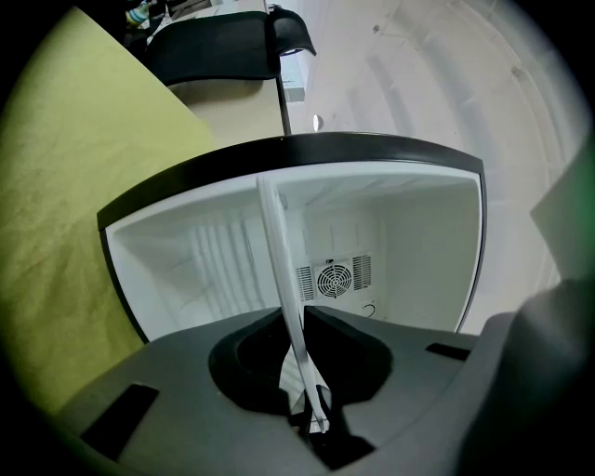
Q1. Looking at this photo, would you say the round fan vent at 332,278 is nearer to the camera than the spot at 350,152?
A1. No.

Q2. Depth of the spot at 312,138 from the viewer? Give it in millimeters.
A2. About 73 mm.

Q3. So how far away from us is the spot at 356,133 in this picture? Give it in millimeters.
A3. About 74 mm.

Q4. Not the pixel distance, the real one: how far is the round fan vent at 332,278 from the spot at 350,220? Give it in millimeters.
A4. About 140 mm.

